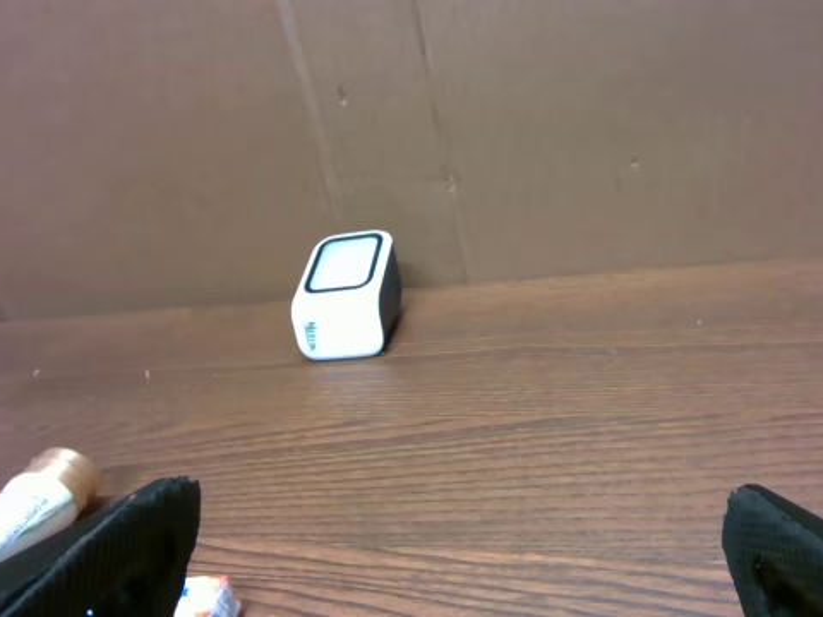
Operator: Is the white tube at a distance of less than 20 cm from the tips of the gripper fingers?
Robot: no
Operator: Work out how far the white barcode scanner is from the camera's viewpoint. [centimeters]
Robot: roughly 51.8 cm
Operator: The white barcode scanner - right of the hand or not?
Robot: no
